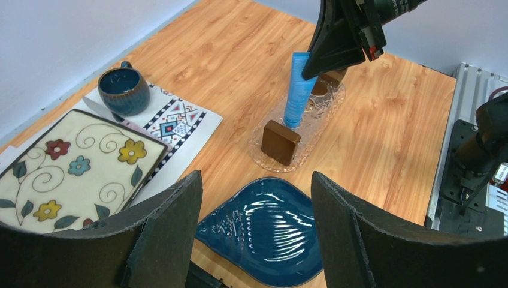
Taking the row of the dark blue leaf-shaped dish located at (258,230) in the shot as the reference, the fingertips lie above it.
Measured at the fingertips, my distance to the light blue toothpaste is 24.3 centimeters.
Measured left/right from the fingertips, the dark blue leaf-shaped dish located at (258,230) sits 0.1 centimeters right.
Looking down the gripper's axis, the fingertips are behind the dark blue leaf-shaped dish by 6.5 centimeters.
